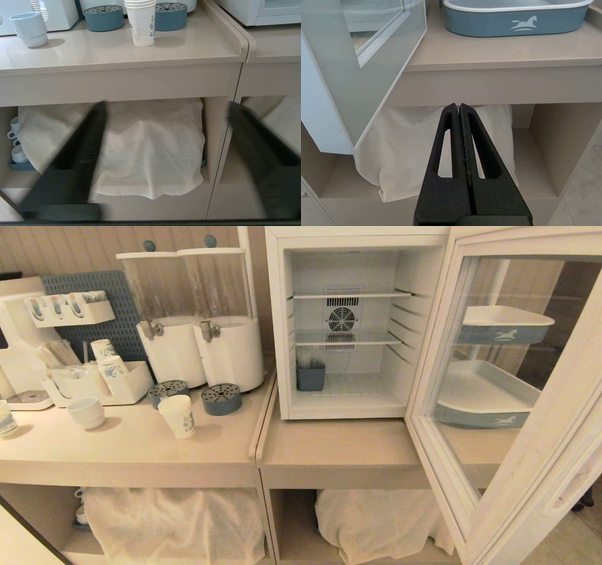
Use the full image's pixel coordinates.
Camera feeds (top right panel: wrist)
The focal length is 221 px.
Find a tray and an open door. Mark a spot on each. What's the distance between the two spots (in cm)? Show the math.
Tray: pixel (513, 15), depth: about 46.0 cm
Open door: pixel (324, 67), depth: about 16.2 cm
Offset across the image: about 30.1 cm
Depth offset = 46.0 - 16.2 = 29.8 cm
Distance = sqrt(offset across the image^2 + depth offset^2) = sqrt(30.1^2 + 29.8^2) = 42.4 cm
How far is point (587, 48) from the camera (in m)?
0.423
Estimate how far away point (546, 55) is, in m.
0.409
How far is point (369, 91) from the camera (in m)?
0.237
